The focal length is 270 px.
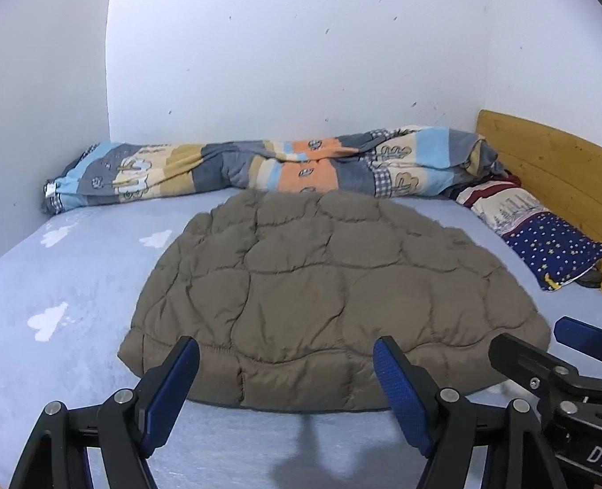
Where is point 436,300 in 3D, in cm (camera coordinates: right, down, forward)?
(14.1, 5.5, 25.4)

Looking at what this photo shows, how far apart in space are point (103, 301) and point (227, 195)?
49.2cm

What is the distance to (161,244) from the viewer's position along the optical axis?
50.9cm

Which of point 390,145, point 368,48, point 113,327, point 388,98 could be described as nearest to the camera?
point 113,327

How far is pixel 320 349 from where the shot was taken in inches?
8.55

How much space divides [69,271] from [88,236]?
16.2cm

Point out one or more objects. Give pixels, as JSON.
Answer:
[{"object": "bed", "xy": [45, 289]}, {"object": "wooden headboard", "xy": [563, 169]}]

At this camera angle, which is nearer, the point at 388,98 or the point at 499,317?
the point at 499,317

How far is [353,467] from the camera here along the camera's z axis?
0.588ft

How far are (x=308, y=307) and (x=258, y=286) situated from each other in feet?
0.18

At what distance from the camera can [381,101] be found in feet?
3.63

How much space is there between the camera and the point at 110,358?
0.26 meters

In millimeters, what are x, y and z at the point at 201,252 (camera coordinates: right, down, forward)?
(-120, 9, 316)

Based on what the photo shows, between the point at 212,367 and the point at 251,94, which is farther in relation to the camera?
the point at 251,94

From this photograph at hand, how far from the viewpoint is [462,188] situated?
857 millimetres

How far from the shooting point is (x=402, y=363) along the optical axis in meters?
0.09

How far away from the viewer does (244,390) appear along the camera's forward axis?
0.678ft

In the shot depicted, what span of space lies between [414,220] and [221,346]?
32.8 centimetres
